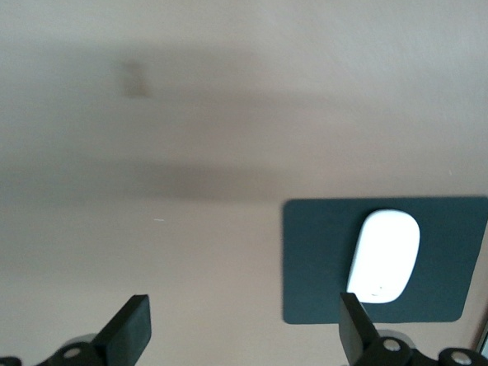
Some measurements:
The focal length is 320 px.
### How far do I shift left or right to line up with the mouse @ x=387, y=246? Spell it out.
one hundred thirty millimetres to the right

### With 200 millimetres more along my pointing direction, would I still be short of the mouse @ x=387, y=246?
no

